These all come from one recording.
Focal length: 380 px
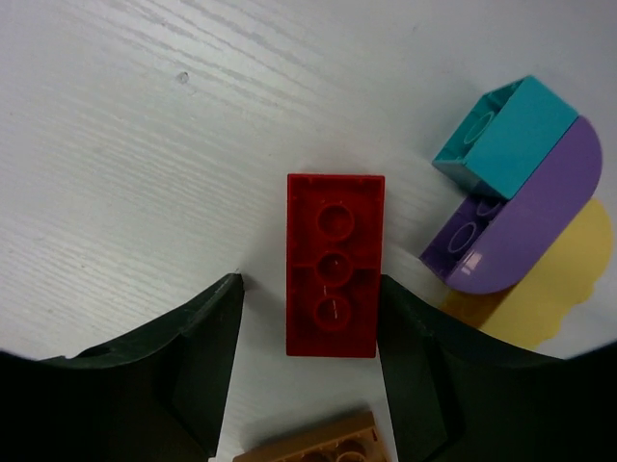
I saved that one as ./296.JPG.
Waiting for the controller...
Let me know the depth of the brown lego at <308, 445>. Roughly 0.154 m from the viewpoint.
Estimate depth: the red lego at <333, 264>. About 0.129 m from the camera.
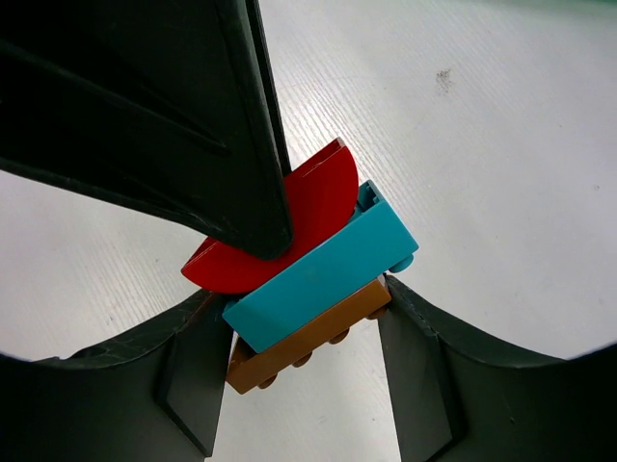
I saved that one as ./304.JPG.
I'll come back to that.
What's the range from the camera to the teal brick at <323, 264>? Looks like 0.117 m.
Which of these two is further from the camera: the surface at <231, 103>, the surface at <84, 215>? That's the surface at <84, 215>.
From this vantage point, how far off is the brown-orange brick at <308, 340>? Looks like 0.125 m.
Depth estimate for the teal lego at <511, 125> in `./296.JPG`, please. 0.109 m or so.
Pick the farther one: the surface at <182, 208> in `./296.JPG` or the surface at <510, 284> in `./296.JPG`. It's the surface at <182, 208> in `./296.JPG`.
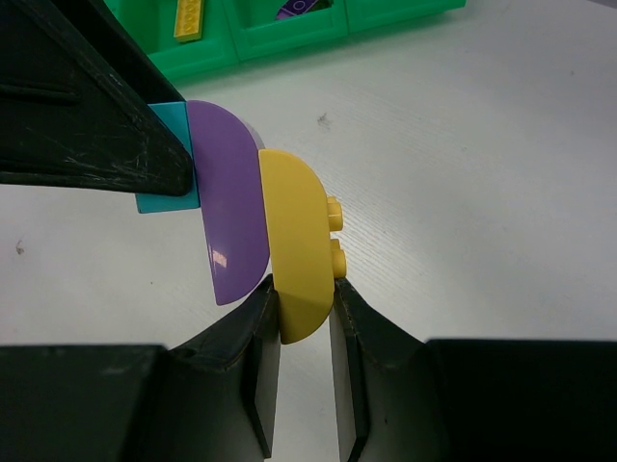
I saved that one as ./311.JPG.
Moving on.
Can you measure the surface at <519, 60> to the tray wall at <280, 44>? Roughly 0.243 m.
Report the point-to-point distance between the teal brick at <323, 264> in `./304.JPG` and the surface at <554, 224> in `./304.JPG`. Estimated: 0.240 m.
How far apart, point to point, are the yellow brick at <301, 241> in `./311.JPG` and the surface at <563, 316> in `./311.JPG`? About 0.271 m apart.
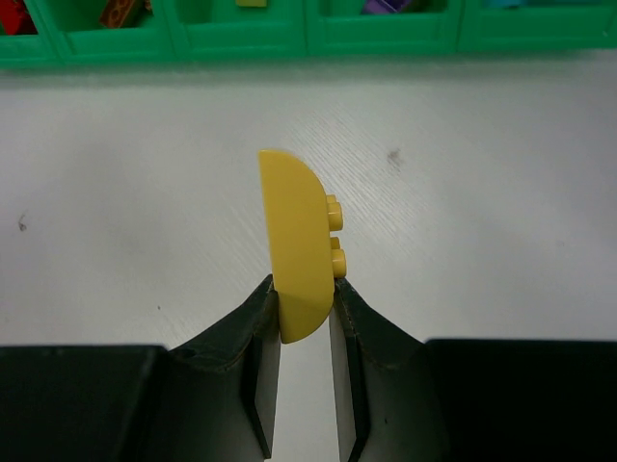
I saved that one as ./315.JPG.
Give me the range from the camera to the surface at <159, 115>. It's 0.368 m away.
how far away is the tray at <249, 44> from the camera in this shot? Approximately 0.325 m.
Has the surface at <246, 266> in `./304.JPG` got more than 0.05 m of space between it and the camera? yes
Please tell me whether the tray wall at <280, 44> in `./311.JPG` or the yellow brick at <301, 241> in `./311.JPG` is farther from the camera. The tray wall is deeper.
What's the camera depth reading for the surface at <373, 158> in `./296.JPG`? 0.141 m from the camera.
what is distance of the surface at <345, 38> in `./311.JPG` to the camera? The depth is 0.425 m.
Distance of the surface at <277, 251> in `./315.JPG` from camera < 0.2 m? yes
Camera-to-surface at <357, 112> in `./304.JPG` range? Depth: 0.299 m.
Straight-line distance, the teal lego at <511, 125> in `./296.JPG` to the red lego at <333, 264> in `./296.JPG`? It comes to 0.068 m.
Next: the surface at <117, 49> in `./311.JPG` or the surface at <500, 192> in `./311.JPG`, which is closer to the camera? The surface at <117, 49> in `./311.JPG` is closest.
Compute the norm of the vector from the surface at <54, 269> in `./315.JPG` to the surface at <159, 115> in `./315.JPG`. Looks like 0.175 m.
